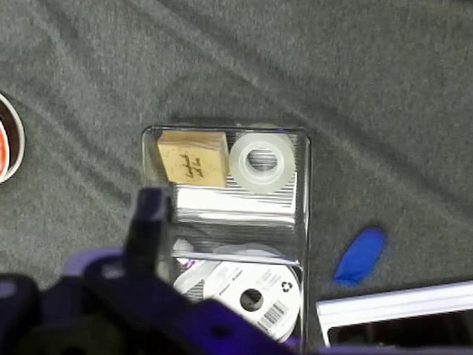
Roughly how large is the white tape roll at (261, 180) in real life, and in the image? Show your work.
Real size ≈ 5.3 cm
Edge pixels: (230, 163), (294, 163)
Size in the image = 294 - 230 = 64 px
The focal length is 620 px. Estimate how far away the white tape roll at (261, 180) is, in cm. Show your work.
Depth = focal length · real size / size in the image = 620 · 5.3 / 64 = 51.3 cm
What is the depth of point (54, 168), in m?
0.556
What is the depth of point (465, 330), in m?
0.518
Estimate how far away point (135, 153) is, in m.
0.539
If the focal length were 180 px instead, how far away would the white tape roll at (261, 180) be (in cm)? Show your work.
Depth = focal length · real size / size in the image = 180 · 5.3 / 64 = 14.9 cm
